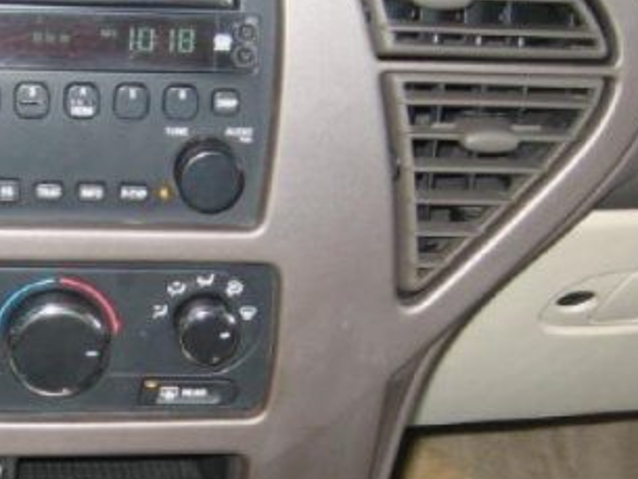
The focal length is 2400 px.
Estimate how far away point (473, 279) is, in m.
1.046
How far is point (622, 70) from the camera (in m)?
1.007
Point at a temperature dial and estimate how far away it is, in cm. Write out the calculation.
Pixel: (57, 341)
Edge pixels: (55, 289), (61, 396)
Apparent size = √((61 − 55)² + (396 − 289)²) = 107 px
Real size ≈ 4.5 cm
Depth = focal length × real size / apparent size = 2400 × 4.5 / 107 = 100.9 cm
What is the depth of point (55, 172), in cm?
98.8
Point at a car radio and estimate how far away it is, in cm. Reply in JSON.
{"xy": [36, 93], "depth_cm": 97.3}
